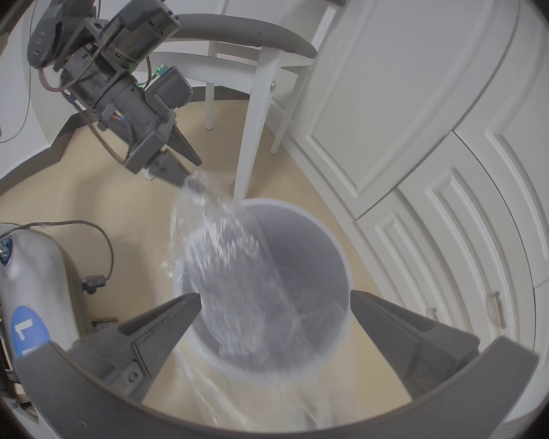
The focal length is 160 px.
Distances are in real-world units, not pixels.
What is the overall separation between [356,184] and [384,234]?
169 millimetres

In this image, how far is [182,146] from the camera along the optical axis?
8.31 inches

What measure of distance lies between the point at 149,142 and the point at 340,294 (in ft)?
0.964

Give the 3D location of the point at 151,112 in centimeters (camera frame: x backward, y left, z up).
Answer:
(-12.1, 12.5, 10.8)

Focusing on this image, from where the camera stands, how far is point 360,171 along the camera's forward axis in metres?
0.434

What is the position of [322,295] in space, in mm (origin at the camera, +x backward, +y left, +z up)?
(-246, -78, -123)

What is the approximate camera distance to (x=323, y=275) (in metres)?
0.260

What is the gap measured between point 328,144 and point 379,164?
19.2 cm

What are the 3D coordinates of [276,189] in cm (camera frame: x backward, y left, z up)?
(-58.7, -0.7, 10.9)

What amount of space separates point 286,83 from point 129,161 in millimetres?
701

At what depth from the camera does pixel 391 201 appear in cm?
37.7

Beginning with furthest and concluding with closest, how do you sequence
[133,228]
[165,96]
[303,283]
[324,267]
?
[133,228] → [303,283] → [324,267] → [165,96]

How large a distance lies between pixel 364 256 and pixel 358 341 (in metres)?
0.270

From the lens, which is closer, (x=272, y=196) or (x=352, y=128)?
(x=352, y=128)

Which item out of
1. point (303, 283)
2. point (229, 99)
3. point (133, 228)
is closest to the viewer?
point (303, 283)

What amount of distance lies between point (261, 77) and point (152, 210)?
45.2cm

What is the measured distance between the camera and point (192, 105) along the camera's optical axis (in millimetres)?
749

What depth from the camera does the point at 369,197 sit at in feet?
1.430

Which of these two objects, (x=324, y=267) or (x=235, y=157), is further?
(x=235, y=157)

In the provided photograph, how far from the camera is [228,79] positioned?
0.179 metres

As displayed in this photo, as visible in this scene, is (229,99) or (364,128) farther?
(229,99)

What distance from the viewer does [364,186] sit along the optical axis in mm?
440

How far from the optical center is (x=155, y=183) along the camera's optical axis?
0.458 m
